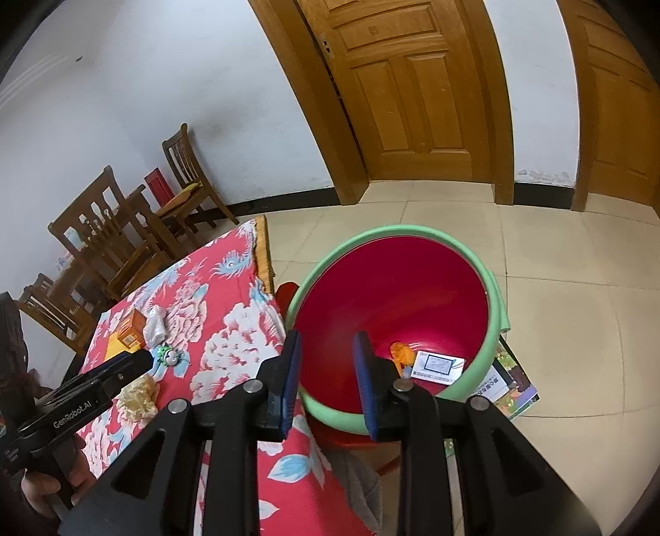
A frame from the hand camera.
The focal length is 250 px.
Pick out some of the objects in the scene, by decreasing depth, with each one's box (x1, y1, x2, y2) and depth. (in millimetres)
- red box: [144, 167, 174, 207], 1915 mm
- wooden chair: [162, 123, 239, 244], 1576 mm
- orange plastic toy: [390, 342, 415, 376], 437 mm
- colorful book: [445, 335, 539, 456], 320 mm
- white plastic bag: [143, 305, 167, 348], 300 mm
- orange box: [116, 309, 146, 349], 298 mm

